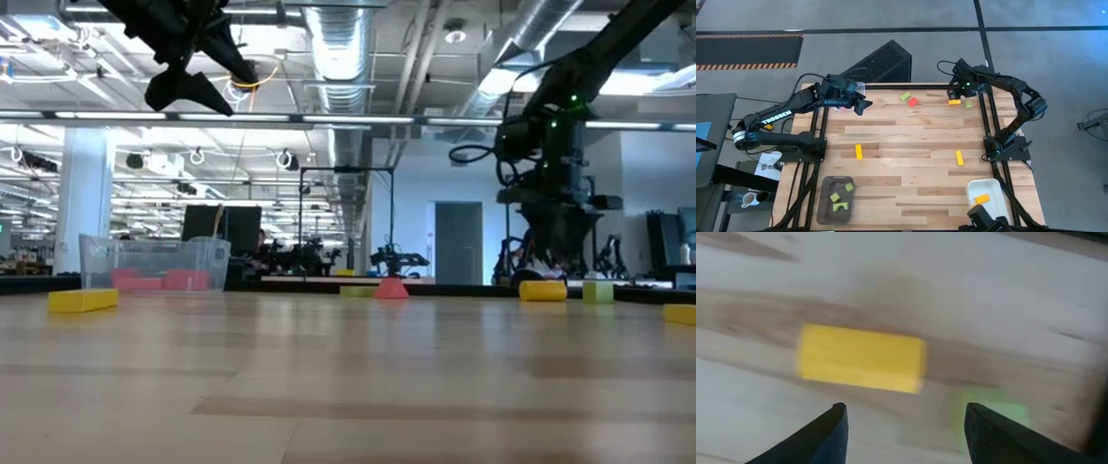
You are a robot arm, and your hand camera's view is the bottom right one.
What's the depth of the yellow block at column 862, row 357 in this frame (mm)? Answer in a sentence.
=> The yellow block at column 862, row 357 lies at roughly 142 millimetres from the camera.
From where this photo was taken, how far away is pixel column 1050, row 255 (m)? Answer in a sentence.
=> The z-distance from the camera to pixel column 1050, row 255 is 0.165 metres.
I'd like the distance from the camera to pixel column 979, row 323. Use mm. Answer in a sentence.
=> The depth of pixel column 979, row 323 is 169 millimetres.
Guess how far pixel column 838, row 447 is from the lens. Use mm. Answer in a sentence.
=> The distance from the camera to pixel column 838, row 447 is 87 millimetres.
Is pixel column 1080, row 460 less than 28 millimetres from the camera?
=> no
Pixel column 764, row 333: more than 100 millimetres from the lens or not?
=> yes
